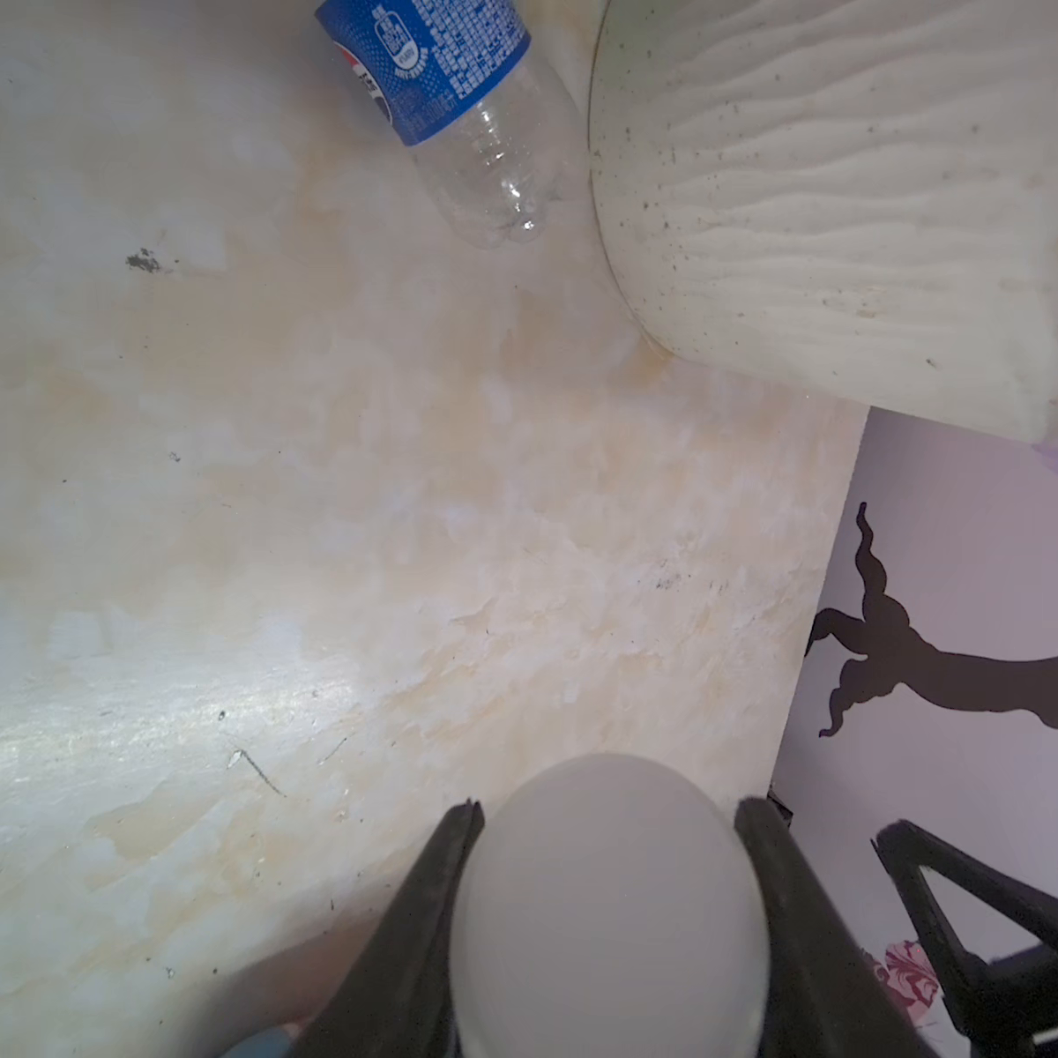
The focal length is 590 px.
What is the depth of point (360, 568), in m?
0.262
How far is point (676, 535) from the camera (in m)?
0.416
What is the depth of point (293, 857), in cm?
27.4
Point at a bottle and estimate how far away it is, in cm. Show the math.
Position in the image: (452, 71)
Edge pixels: (400, 137), (536, 51)
Apparent size = sqrt((536 - 400)^2 + (137 - 51)^2) = 161 px
Physical size ≈ 5.3 cm
Distance from the camera = focal length * physical size / apparent size = 590 * 5.3 / 161 = 19.4 cm
